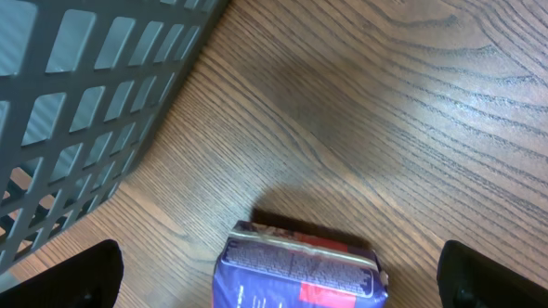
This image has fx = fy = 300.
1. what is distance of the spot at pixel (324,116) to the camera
9.2 in
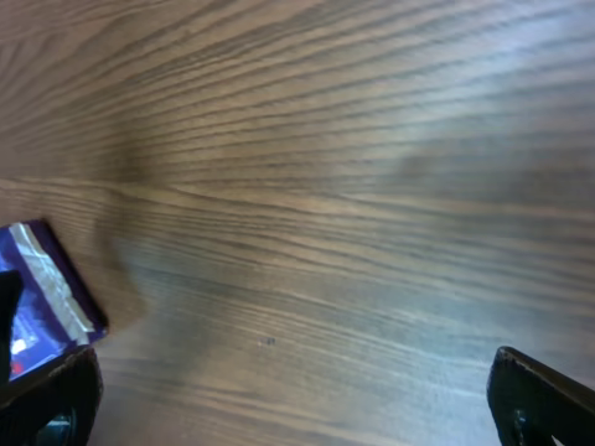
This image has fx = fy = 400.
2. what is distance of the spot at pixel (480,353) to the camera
8.6 in
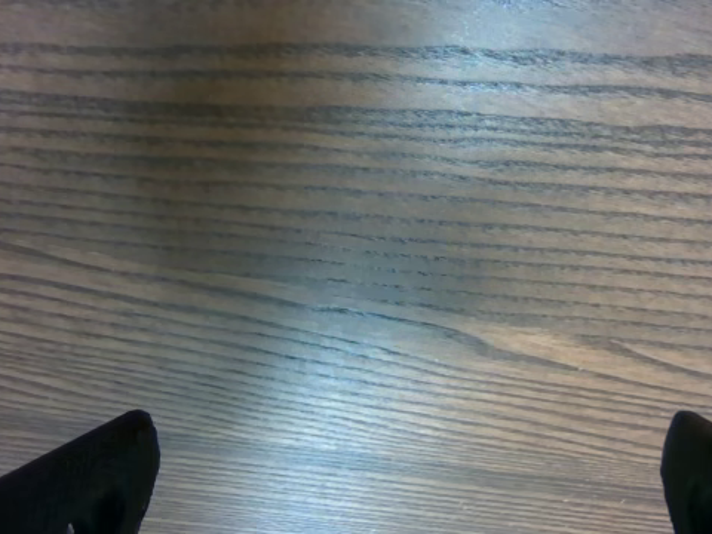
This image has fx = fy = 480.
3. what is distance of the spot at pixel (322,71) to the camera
5.5 in
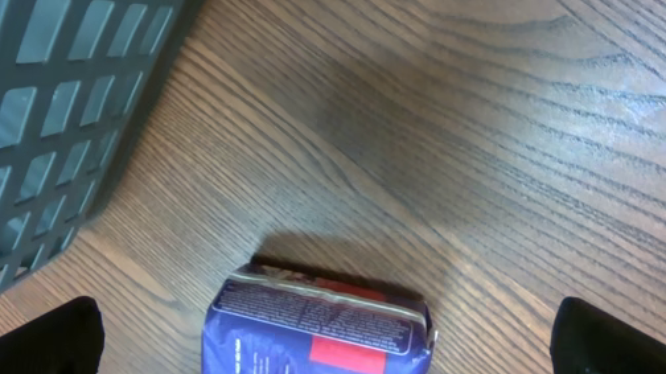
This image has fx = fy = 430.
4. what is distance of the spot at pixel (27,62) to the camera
5.4 in
